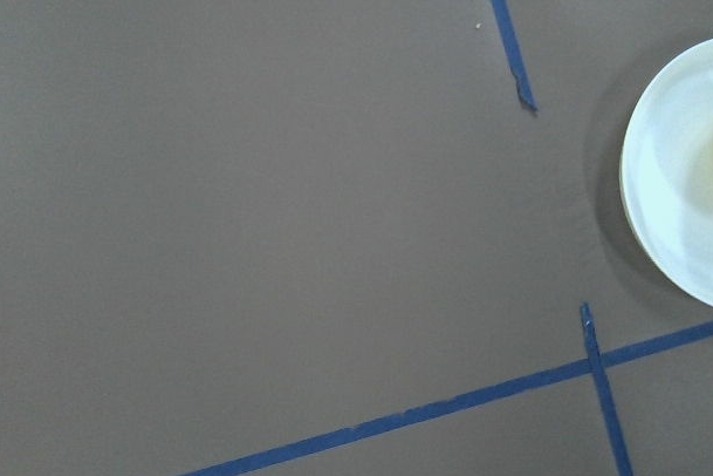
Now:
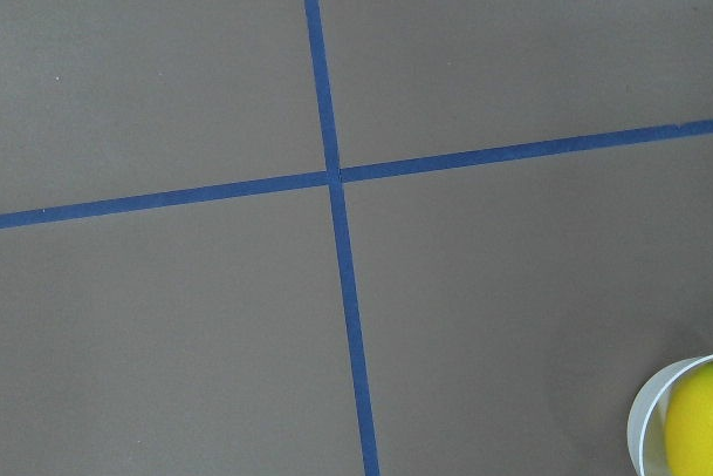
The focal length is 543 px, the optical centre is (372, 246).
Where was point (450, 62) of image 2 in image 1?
[105, 392]
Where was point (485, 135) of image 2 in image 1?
[150, 466]
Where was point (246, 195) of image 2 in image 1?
out of view
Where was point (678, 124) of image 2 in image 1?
[349, 429]
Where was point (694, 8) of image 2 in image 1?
[354, 305]
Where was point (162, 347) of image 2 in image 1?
out of view
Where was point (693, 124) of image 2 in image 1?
[365, 427]
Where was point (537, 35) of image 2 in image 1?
[195, 352]
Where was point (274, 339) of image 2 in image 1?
out of view
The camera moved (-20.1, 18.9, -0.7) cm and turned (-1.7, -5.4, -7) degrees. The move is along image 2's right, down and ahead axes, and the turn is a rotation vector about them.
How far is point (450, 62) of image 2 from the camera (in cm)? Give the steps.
In image 1: (105, 392)
Lens distortion: small
Corrected for the turn = (105, 392) rotated by (1.7, 5.4, 7) degrees = (153, 340)
Parallax in x = 153 - 450 = -297 px
Pixels from centre = 153 - 372 = -219 px
Depth = (focal length * move right - pixels from centre * move ahead) / parallax = (543 * (-20.1) - (-219) * (-0.7)) / (-297) = (-10914.3 - 153.3) / (-297) = -11067.6 / (-297) = 37.3 cm
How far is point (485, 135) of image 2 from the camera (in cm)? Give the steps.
In image 1: (150, 466)
Lens distortion: small
Corrected for the turn = (150, 466) rotated by (1.7, 5.4, 7) degrees = (187, 416)
Parallax in x = 187 - 485 = -298 px
Pixels from centre = 187 - 372 = -185 px
Depth = (focal length * move right - pixels from centre * move ahead) / parallax = (543 * (-20.1) - (-185) * (-0.7)) / (-298) = (-10914.3 - 129.5) / (-298) = -11043.8 / (-298) = 37.1 cm
